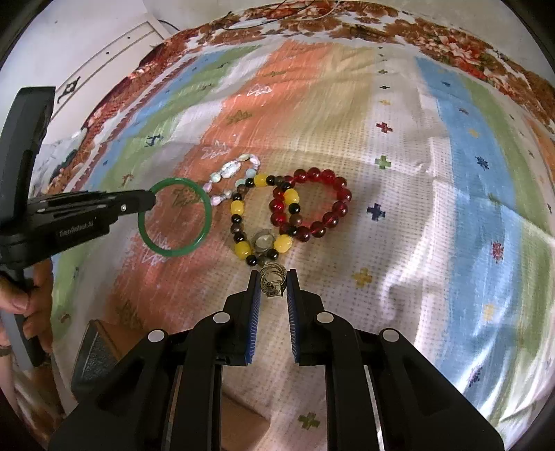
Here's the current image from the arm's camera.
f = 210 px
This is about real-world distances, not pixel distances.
The spot at pixel (450, 207) and the spot at pixel (134, 255) sit about 327 mm from each other.
The photo places the spot at pixel (199, 150) at a depth of 251 mm.
A straight line from the spot at pixel (199, 150) to the spot at pixel (123, 274) would be 179 mm long.
The spot at pixel (134, 255) lies at roughly 196 mm from the camera.
The range from the camera to the spot at pixel (123, 274) is 188 mm.
From the camera, the spot at pixel (296, 146) is more distant than the spot at pixel (419, 300) by 88 mm.
With the spot at pixel (450, 207) set to zero depth, the spot at pixel (190, 78) sits at 238 mm.
